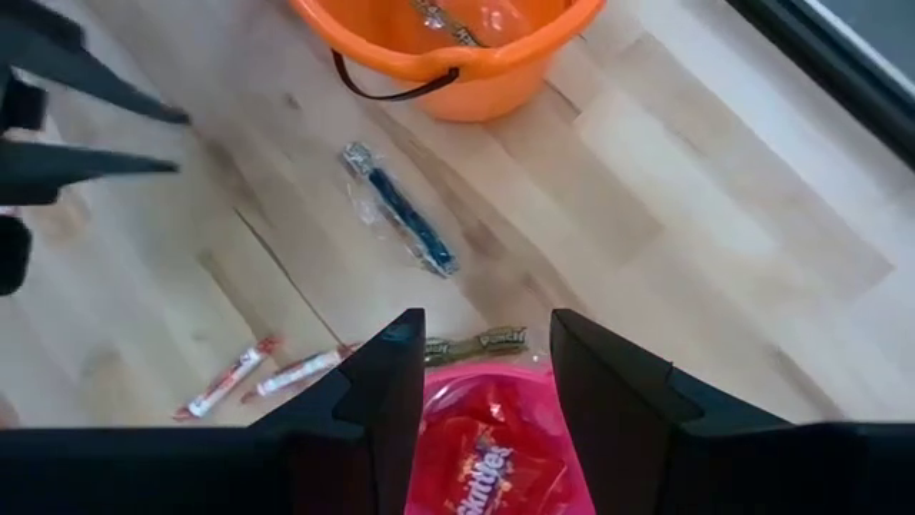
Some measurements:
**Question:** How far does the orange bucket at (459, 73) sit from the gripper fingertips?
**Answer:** 124 millimeters

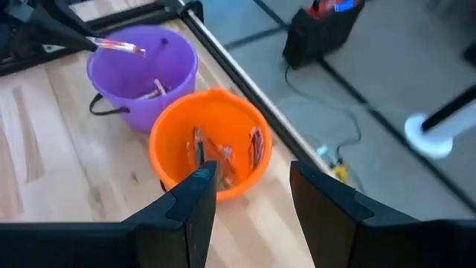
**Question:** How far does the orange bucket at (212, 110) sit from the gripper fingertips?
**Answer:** 293 millimeters

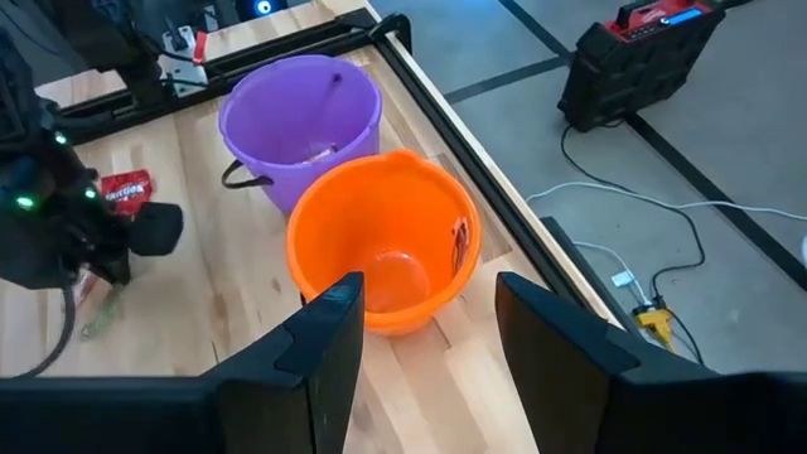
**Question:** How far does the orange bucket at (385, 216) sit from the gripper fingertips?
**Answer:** 331 millimeters

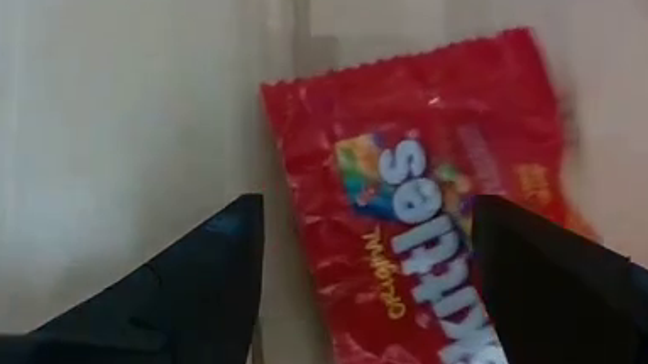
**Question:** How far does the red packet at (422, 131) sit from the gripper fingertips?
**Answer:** 24 millimeters

